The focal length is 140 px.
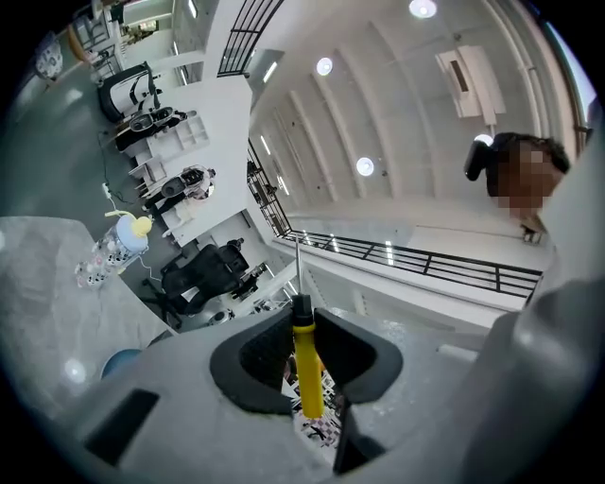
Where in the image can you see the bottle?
[117, 249]

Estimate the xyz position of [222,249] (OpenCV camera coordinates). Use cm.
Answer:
(-74.8, 10.9, 124.5)

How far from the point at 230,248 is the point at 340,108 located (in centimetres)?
555.5

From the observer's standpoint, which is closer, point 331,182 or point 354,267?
point 354,267

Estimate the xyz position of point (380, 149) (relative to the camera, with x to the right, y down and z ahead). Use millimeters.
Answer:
(2520, -2823, 3835)

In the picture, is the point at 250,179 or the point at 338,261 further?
the point at 250,179

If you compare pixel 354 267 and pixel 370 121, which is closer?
pixel 354 267

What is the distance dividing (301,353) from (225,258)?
1.32 m

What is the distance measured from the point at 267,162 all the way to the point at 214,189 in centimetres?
413.5

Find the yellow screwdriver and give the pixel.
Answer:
[305,364]

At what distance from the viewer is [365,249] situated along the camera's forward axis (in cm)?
327.8

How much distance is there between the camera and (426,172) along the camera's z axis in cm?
323.7

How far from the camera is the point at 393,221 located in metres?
3.56

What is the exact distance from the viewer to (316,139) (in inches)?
203.29

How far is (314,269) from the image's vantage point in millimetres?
3410

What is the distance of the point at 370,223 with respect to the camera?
13.498 ft

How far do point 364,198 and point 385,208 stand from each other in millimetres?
1254

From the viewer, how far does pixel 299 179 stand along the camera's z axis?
6.92 metres

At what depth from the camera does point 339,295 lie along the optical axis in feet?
12.34
